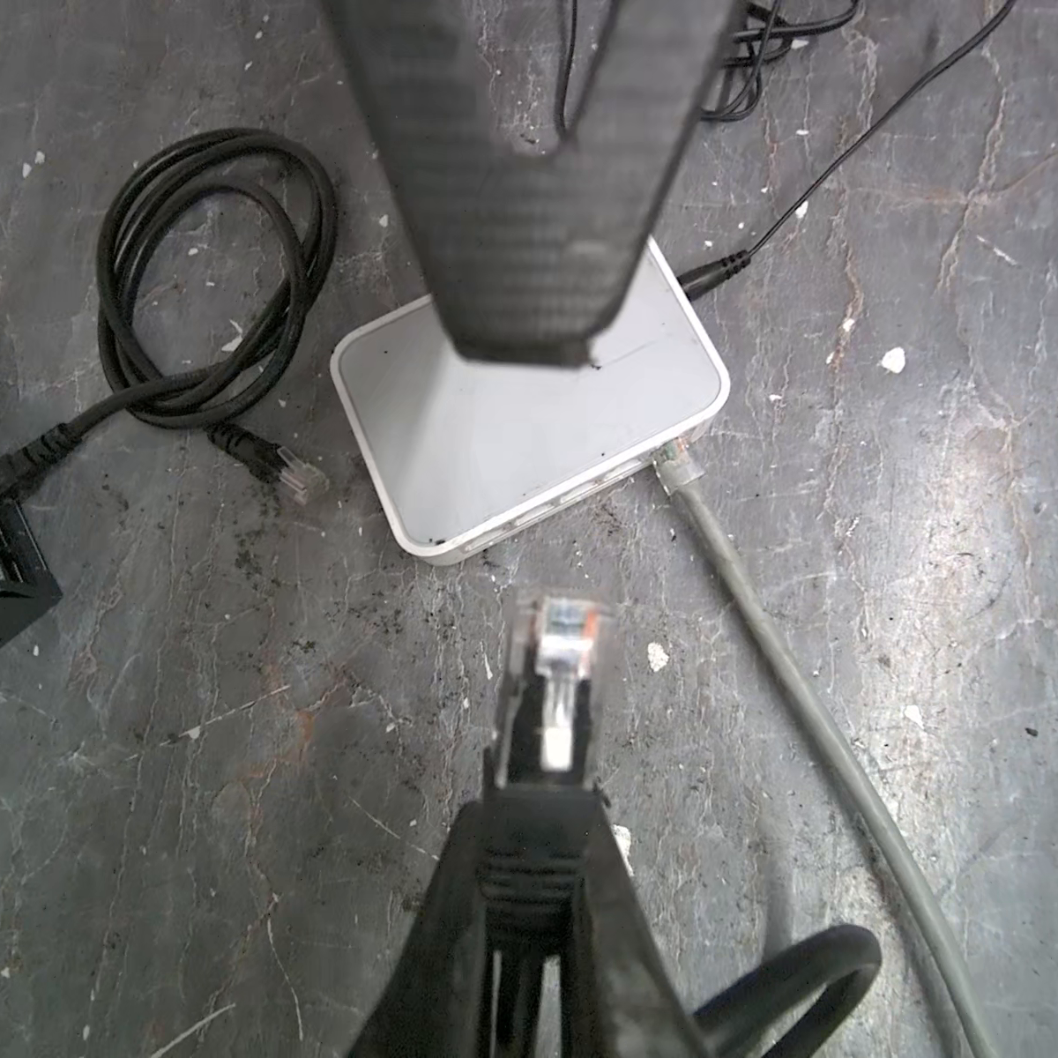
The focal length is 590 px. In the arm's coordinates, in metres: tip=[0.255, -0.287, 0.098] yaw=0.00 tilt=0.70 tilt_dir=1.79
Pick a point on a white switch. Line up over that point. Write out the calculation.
White switch: at (510, 459)
Going straight down, the gripper lands at: (577, 747)
Gap right in the picture ≈ -0.014 m
Gap up in the picture ≈ 0.076 m
Picture right, in the arm's axes = (cos(yaw), sin(yaw)) = (cos(0.00), sin(0.00)) = (1.000, 0.000)
Picture up, in the arm's axes = (-sin(yaw), cos(yaw)) = (0.000, 1.000)
Move = gap right · picture right + gap up · picture up = -0.014 · (1.000, 0.000) + 0.076 · (0.000, 1.000) = (-0.014, 0.076) m
Target = tip + move = (0.255, -0.287) + (-0.014, 0.076) = (0.241, -0.211) m
Length of the move = √((-0.014)² + 0.076²) = 0.077 m
Already lined up (within 0.02 m)? 0.077 ≥ 0.02, so no
